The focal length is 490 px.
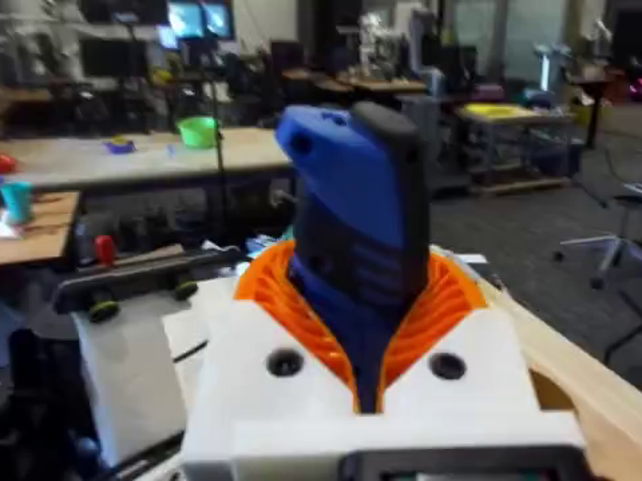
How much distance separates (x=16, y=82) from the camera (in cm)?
408.7

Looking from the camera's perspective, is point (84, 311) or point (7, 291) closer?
point (84, 311)

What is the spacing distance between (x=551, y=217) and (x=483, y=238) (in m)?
0.826

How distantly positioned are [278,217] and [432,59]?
2578mm

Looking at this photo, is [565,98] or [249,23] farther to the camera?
[249,23]

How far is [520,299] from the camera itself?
2.654 metres

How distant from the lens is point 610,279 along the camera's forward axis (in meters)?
2.812

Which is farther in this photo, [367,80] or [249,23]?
[249,23]

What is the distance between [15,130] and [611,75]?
218.08 inches

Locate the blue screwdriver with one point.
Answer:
(353, 229)

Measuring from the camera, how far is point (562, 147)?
4565mm

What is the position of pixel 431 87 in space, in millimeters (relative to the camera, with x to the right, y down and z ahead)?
(980, -1361, 4264)

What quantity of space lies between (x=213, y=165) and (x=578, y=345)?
6.287 ft

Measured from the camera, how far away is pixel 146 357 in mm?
353

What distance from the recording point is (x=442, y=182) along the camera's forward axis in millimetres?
4335

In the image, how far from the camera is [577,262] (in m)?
3.071

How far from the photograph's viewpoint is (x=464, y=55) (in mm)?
4329

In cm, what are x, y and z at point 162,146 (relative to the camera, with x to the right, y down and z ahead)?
(-84.4, -50.6, 266.9)
